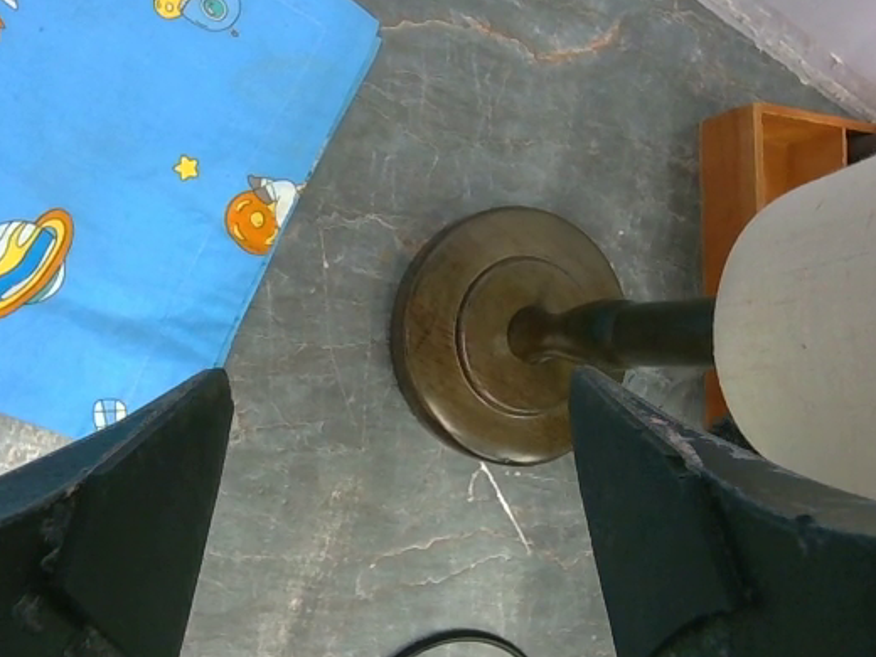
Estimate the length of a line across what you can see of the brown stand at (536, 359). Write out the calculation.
True span ≈ 14.7 cm
Endpoints: (483, 459), (596, 248)
Span in the image = √((596 - 483)² + (459 - 248)²) = 239 px
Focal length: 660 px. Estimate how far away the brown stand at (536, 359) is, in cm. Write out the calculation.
Depth = focal length · true span / span in the image = 660 · 14.7 / 239 = 40.6 cm
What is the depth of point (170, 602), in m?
0.109
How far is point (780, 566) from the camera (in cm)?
6.5
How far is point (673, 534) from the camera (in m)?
0.090
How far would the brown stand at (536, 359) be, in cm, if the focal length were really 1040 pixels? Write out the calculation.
Depth = focal length · true span / span in the image = 1040 · 14.7 / 239 = 64.0 cm
